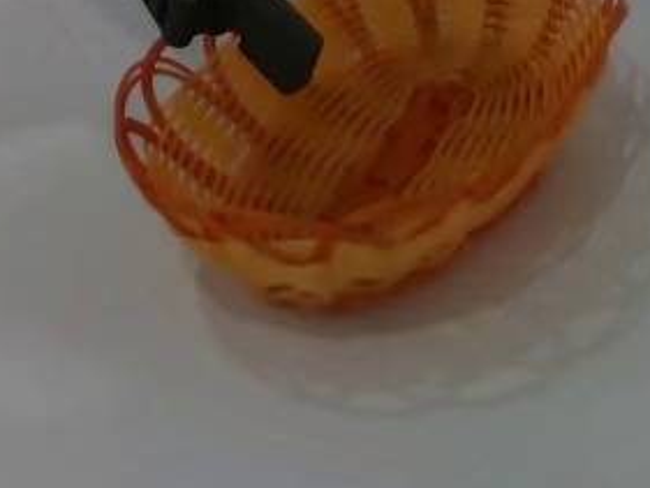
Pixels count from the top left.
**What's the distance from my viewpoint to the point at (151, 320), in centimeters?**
Its depth is about 36.7 cm.

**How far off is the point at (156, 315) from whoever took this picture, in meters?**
Roughly 0.368 m from the viewpoint.

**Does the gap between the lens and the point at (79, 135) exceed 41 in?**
no

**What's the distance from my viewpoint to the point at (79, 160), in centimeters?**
The camera is 43.3 cm from the point at (79, 160).

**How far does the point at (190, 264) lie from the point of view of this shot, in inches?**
15.1 in or so.

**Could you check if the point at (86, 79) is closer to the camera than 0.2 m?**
no

